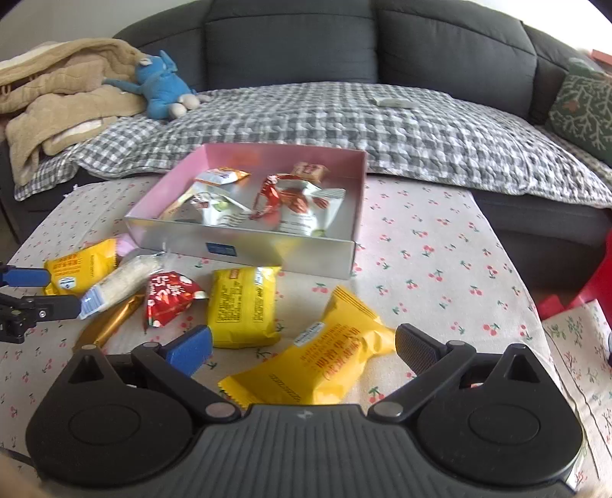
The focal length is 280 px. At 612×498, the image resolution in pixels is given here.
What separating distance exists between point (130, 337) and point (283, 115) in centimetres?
41.4

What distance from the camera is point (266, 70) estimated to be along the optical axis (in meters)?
0.739

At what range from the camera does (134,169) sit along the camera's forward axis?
1.452ft

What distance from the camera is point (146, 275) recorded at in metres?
0.236

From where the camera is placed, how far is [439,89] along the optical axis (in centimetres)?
69.1

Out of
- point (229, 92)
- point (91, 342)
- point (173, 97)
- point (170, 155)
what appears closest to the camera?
point (91, 342)

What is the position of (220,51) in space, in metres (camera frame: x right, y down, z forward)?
(-0.273, -0.690, 0.725)

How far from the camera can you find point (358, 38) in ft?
2.241

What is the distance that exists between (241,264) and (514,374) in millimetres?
249

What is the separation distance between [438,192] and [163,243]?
0.373 metres

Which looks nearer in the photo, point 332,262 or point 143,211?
point 332,262

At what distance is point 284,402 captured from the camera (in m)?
0.144

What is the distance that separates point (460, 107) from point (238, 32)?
0.723m

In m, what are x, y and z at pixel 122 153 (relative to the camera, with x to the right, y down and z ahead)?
(-0.403, -0.238, 0.508)

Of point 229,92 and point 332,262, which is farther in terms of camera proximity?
point 229,92

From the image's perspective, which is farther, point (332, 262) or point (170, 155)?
point (170, 155)

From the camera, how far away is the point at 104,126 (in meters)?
0.595

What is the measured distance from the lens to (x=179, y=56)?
2.457 ft

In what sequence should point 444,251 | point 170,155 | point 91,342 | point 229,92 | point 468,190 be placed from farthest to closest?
point 229,92 > point 170,155 > point 468,190 > point 444,251 > point 91,342

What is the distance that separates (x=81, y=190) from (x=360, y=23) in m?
0.924

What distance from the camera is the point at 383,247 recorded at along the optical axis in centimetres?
29.0

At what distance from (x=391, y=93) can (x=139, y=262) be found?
66.3 centimetres

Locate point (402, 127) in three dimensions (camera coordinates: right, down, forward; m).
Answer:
(0.157, -0.210, 0.397)
